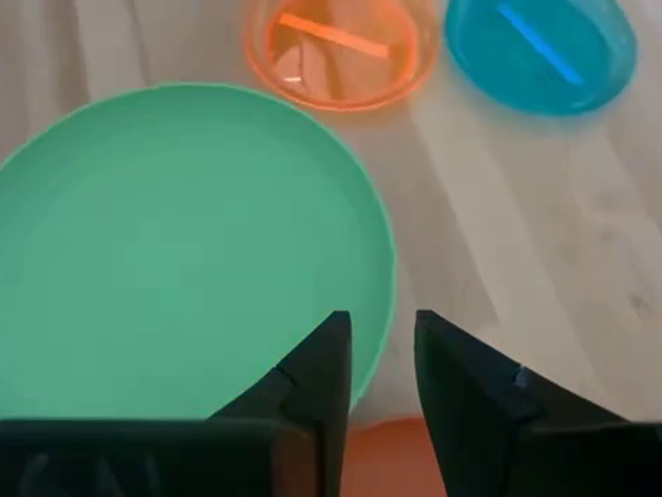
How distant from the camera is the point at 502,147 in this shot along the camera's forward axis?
336 mm

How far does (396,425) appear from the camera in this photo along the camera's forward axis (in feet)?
0.845

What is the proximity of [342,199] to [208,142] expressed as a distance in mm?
100

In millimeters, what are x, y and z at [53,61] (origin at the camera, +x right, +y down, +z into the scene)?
(-221, -149, 356)

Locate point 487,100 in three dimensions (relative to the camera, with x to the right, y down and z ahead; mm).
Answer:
(124, -117, 350)

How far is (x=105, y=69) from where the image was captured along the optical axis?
1.161 ft

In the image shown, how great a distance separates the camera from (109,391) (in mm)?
258

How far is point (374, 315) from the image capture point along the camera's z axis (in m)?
0.249

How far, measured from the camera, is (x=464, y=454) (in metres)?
0.074

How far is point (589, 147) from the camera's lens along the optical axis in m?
0.337

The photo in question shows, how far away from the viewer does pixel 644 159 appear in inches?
13.17

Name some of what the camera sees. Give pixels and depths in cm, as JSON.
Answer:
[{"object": "red-orange plate", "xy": [397, 463], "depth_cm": 25.2}]

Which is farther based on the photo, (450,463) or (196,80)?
(196,80)

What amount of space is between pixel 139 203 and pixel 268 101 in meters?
0.108

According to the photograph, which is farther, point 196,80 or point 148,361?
point 196,80

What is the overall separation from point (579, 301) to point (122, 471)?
1.050 feet

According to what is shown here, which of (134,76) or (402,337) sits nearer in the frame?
(402,337)

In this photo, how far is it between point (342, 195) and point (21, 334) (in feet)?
0.681
